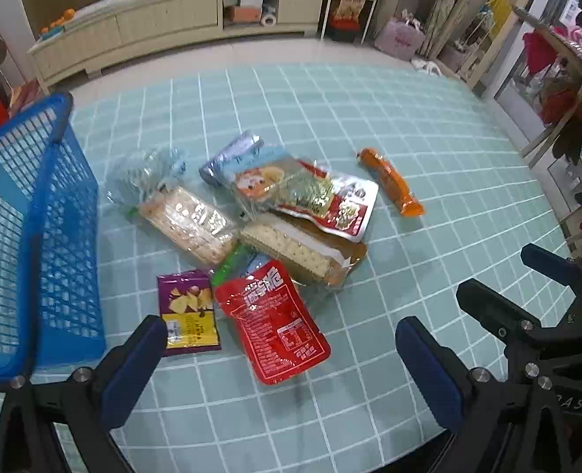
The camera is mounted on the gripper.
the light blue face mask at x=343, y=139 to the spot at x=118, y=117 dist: no light blue face mask in this image
